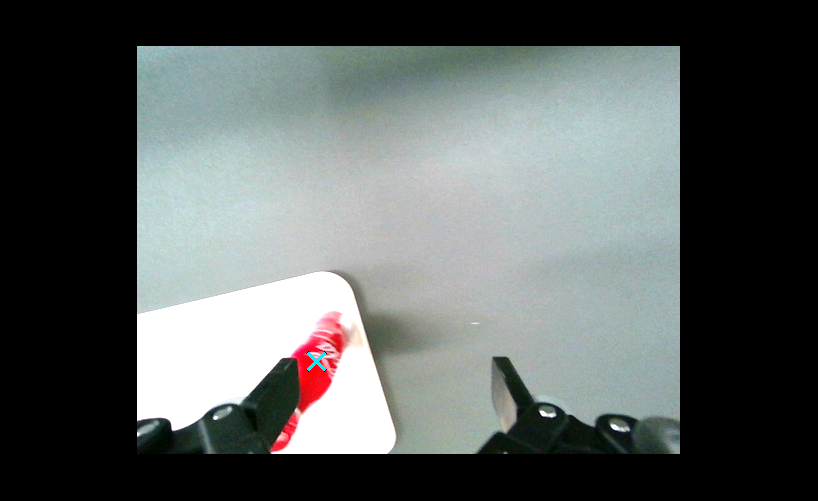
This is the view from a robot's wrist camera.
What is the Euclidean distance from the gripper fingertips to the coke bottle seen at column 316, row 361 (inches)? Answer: 6.4 inches.
